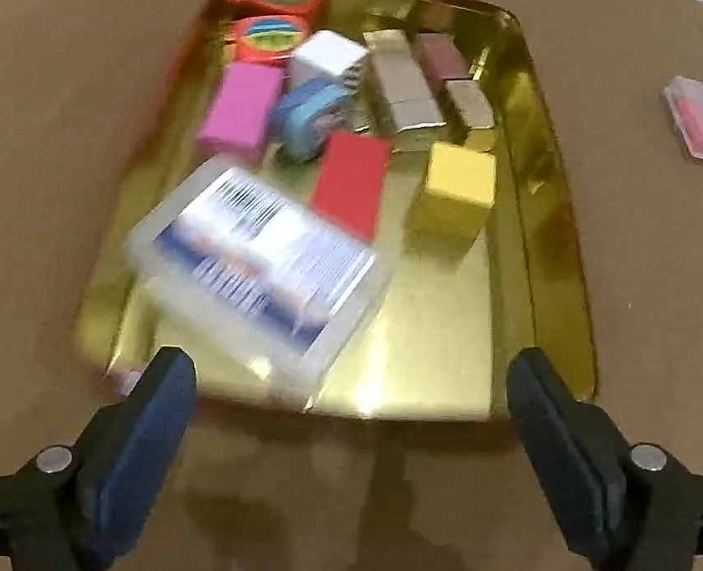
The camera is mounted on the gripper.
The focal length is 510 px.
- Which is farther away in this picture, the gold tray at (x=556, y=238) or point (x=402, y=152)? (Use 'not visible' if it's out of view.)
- point (x=402, y=152)
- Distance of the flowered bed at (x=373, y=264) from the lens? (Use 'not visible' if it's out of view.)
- not visible
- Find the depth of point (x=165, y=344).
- approx. 211 mm
